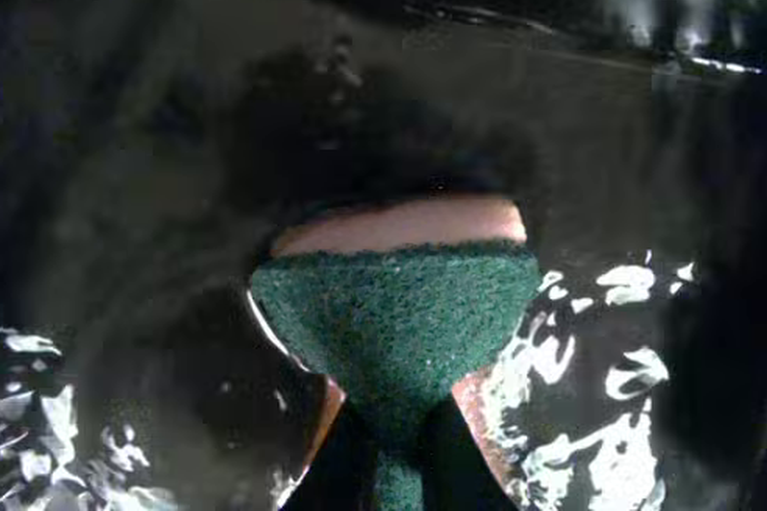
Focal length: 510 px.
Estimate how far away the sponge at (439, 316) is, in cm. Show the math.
True size ≈ 3.9 cm
Edges: (336, 381), (535, 258)
Size in the image = √((535 - 336)² + (381 - 258)²) = 234 px
Depth = focal length · true size / size in the image = 510 · 3.9 / 234 = 8.5 cm
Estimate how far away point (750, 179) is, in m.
0.11
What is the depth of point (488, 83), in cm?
9.7
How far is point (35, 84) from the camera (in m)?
0.09
